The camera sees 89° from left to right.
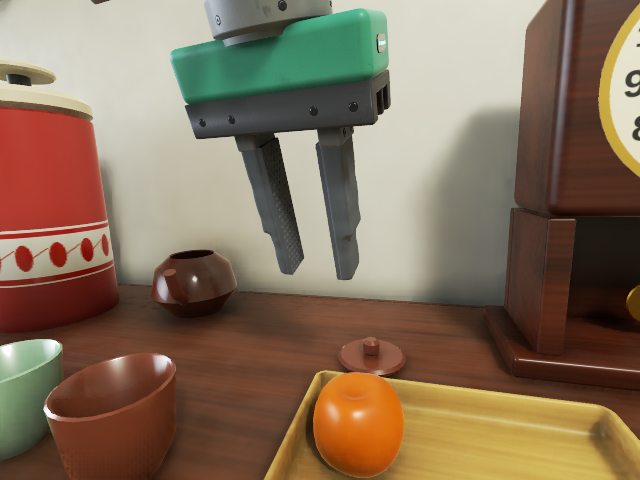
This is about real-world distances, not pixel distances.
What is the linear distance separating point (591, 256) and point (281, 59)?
373 millimetres

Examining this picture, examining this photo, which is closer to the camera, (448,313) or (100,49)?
(448,313)

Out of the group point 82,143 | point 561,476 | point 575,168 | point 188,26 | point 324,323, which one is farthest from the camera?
point 188,26

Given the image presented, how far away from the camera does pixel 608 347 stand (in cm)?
29.4

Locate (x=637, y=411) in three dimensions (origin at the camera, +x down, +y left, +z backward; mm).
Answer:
(127, -236, -242)

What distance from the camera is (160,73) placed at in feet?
1.747

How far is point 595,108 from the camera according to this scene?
245 millimetres

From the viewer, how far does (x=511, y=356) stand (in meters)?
0.291

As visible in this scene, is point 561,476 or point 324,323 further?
point 324,323

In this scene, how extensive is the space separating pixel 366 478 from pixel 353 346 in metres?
0.150

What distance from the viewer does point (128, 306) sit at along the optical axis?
49.4 centimetres

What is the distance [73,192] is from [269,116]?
0.391m

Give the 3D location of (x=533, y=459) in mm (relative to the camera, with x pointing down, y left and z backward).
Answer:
(134, -131, -200)

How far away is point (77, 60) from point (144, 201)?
0.881ft

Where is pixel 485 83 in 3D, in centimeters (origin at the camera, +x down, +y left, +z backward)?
(-19.8, -21.0, -41.4)

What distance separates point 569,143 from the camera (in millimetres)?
254

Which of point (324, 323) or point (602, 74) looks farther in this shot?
point (324, 323)

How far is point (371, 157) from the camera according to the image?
467mm

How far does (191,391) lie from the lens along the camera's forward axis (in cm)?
28.4

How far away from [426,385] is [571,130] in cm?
22.4

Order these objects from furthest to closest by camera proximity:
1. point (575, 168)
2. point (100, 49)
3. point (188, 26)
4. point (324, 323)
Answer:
point (100, 49)
point (188, 26)
point (324, 323)
point (575, 168)

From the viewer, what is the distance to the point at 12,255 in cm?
39.8

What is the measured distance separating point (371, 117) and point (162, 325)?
38.9cm
